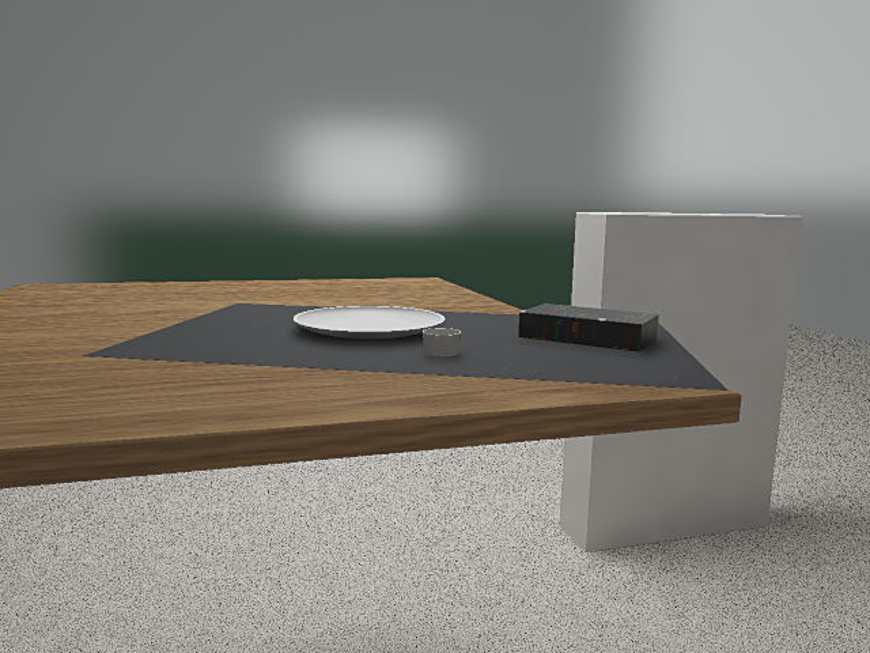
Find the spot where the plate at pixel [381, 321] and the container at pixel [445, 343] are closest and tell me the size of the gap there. 0.042 m
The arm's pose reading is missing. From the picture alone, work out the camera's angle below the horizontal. 10°
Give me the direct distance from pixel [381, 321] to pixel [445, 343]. 0.219 m
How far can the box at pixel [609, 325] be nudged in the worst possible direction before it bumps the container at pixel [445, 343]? 0.124 m
